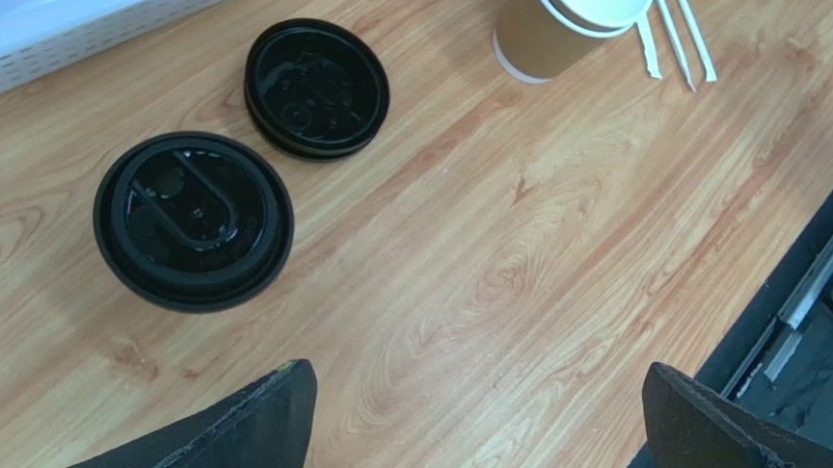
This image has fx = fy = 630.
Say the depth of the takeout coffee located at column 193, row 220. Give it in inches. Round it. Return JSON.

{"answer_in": 12}

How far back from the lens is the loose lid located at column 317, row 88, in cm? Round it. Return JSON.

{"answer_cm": 41}

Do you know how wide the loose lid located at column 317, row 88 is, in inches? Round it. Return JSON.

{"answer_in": 4}

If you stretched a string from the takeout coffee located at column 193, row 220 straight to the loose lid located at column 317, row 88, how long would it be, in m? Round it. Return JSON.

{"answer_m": 0.16}

